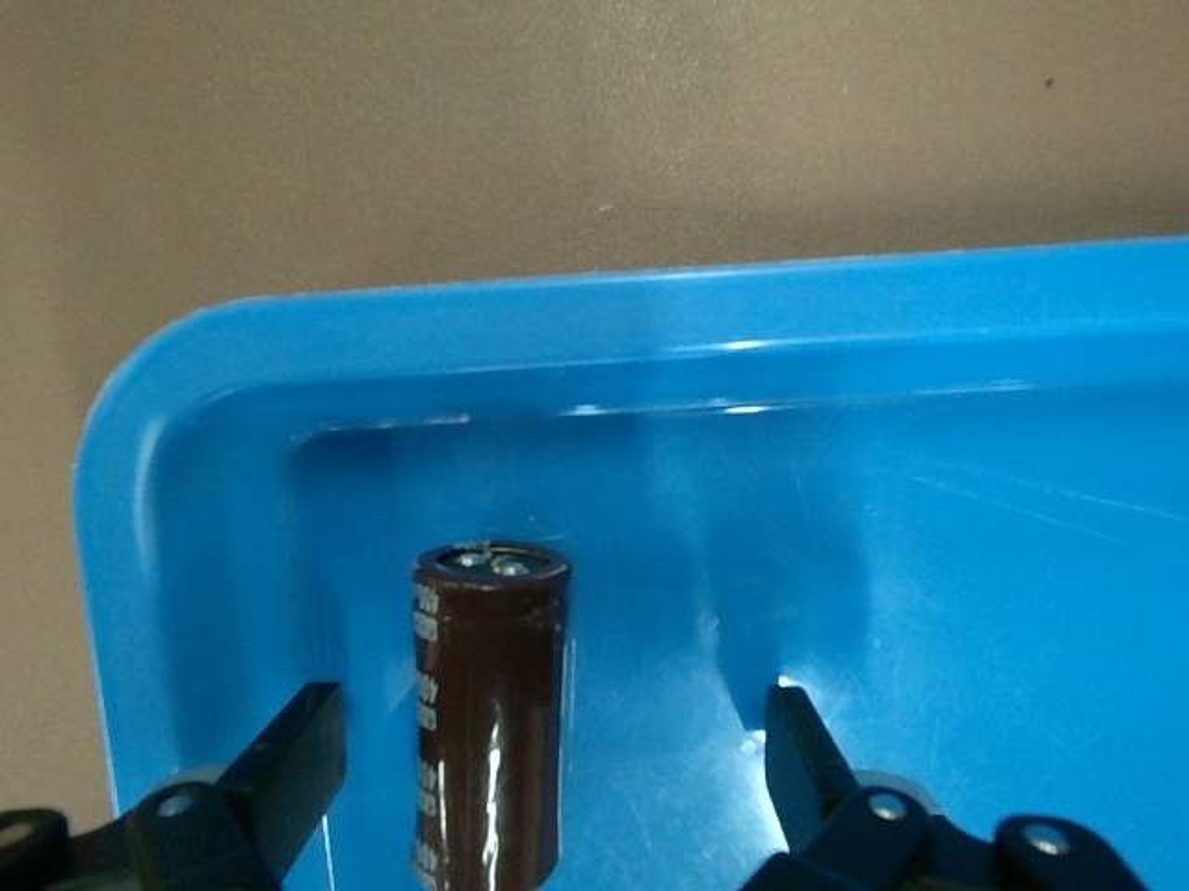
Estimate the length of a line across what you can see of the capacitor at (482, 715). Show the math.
Actual size ~ 2.6 cm
Opposite edges: (418, 715), (561, 715)
Size in the image = 561 - 418 = 143 px
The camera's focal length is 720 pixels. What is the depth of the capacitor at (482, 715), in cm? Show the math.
Distance = focal length * actual size / size in the image = 720 * 2.6 / 143 = 13.1 cm
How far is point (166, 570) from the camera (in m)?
0.127
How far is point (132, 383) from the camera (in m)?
0.119
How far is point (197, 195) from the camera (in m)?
0.147
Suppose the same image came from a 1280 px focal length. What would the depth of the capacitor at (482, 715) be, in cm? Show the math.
Distance = focal length * actual size / size in the image = 1280 * 2.6 / 143 = 23.3 cm
